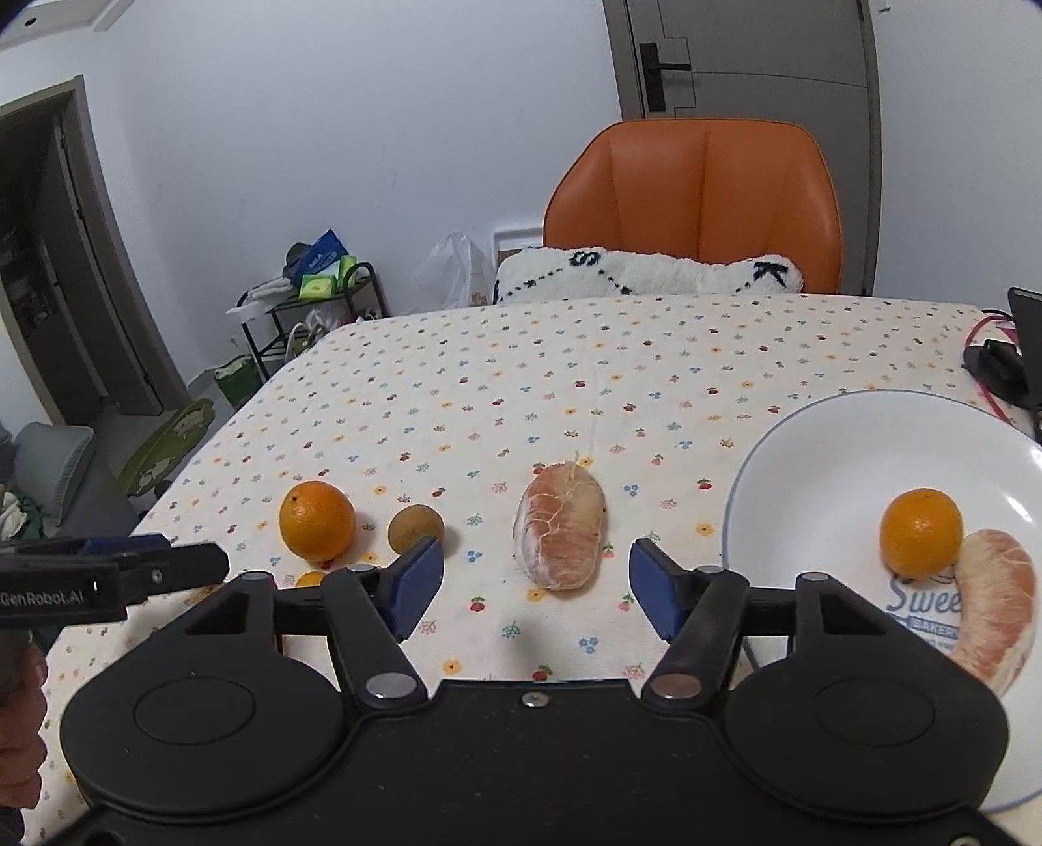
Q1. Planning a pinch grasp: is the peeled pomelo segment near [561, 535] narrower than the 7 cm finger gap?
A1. Yes

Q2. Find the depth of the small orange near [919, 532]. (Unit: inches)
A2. ~5.6 in

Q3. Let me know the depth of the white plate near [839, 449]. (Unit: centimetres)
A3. ~19.8 cm

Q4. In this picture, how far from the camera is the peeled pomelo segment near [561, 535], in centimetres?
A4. ~20.2 cm

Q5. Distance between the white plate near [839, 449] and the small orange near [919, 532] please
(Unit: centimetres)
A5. ~6.4 cm

